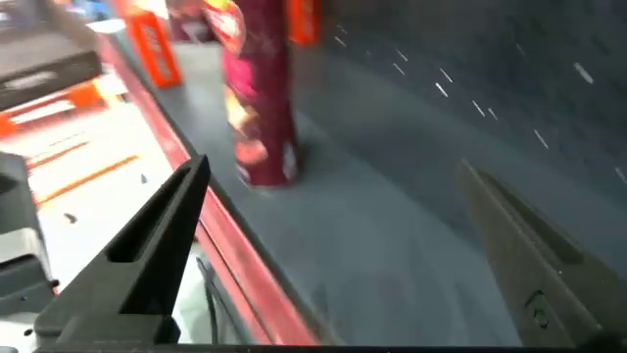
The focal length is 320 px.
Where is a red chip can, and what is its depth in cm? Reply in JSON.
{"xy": [247, 21], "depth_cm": 23.4}
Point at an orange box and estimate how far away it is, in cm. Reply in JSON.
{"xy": [299, 21], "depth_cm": 54.4}
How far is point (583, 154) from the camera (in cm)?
31.5
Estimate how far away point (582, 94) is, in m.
0.295
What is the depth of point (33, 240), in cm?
40.9
